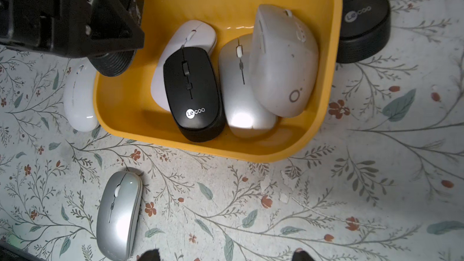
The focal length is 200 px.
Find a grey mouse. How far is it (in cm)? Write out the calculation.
Location: (117, 217)
Opposite edges: (98, 212), (137, 219)
Span in the image = √((137 − 98)² + (219 − 212)²) = 40 px
True span ≈ 5.5 cm
Depth = focal length × true span / span in the image = 200 × 5.5 / 40 = 27.5 cm
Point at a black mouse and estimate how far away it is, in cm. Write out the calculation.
Location: (189, 79)
Opposite edges: (180, 48), (205, 140)
Span in the image = √((205 − 180)² + (140 − 48)²) = 95 px
True span ≈ 9.9 cm
Depth = focal length × true span / span in the image = 200 × 9.9 / 95 = 20.8 cm
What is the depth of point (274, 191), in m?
0.219
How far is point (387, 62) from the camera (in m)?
0.197
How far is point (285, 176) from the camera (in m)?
0.216
